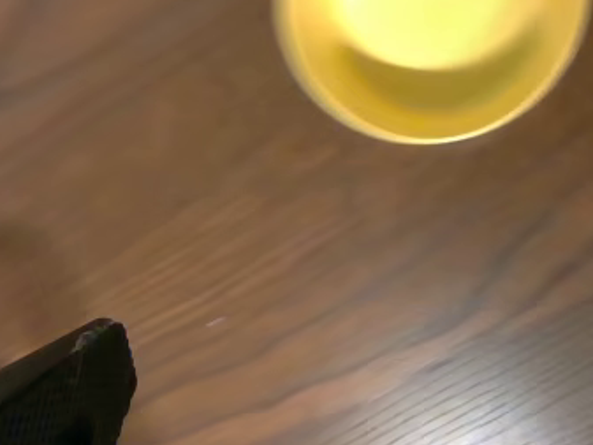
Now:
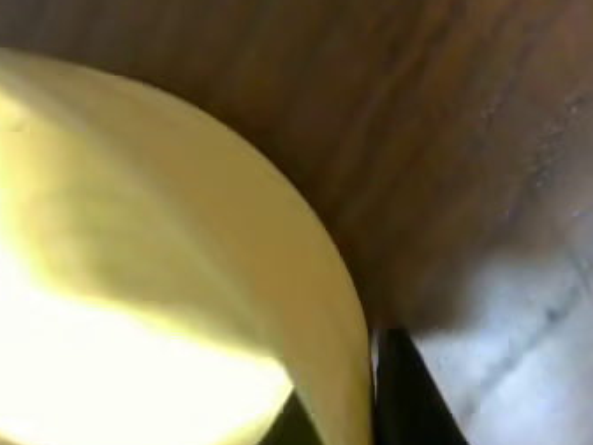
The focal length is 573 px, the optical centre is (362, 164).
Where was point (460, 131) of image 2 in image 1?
out of view
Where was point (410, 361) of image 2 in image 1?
on the gripper
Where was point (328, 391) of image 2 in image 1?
on the gripper
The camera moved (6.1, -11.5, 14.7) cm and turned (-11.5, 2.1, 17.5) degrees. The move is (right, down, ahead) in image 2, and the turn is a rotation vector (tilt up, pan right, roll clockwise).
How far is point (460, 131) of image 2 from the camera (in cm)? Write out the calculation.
In image 1: out of view, so can't triangulate
Depth by eye ≈ 8.9 cm
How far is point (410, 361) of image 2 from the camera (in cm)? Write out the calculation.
In image 1: it moves with the camera, so can't triangulate
Depth by eye ≈ 8.2 cm
